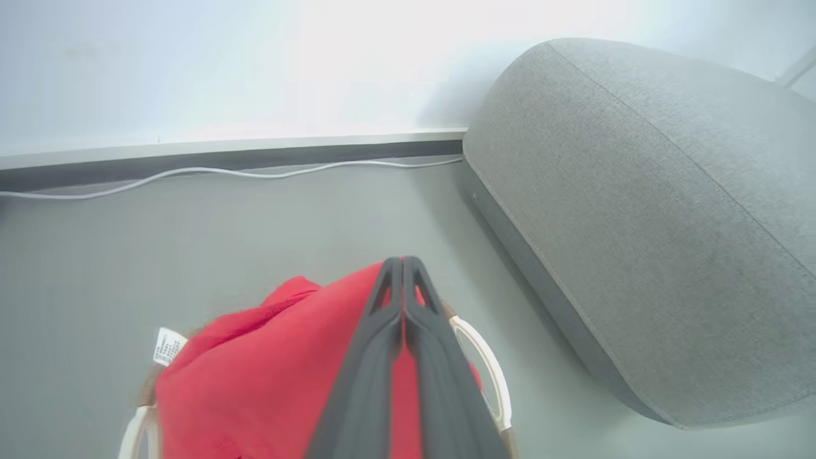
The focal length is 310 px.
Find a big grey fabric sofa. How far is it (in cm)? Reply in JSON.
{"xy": [637, 210], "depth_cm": 35.1}
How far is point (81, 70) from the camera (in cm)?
37.9
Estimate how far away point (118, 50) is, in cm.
38.0
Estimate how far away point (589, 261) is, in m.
0.408
